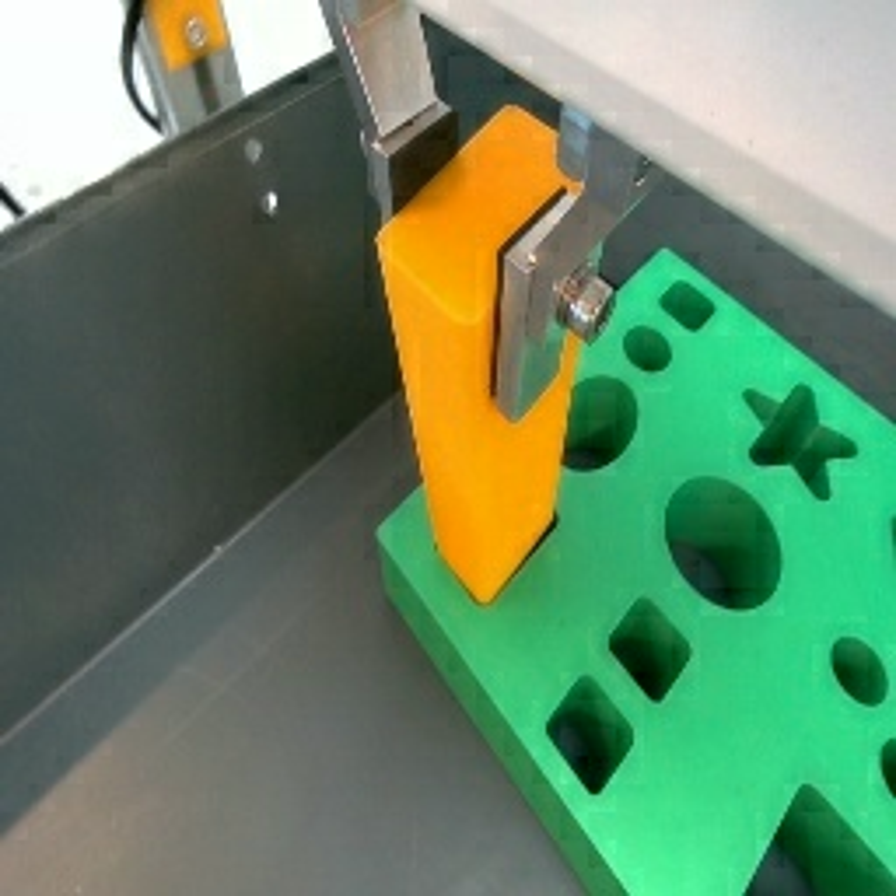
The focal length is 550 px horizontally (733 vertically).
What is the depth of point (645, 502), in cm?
26.2
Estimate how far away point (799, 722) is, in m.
0.217
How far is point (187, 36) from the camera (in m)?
0.254
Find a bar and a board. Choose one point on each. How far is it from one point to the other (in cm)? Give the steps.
Bar: at (477, 355), depth ~ 12.3 cm
Board: at (698, 600), depth ~ 24.0 cm
Difference in the image plane ~ 12.5 cm
Depth difference = 24.0 - 12.3 = 11.7 cm
Total distance = sqrt(difference in the image plane**2 + depth difference**2) = sqrt(12.5**2 + 11.7**2) = 17.1 cm
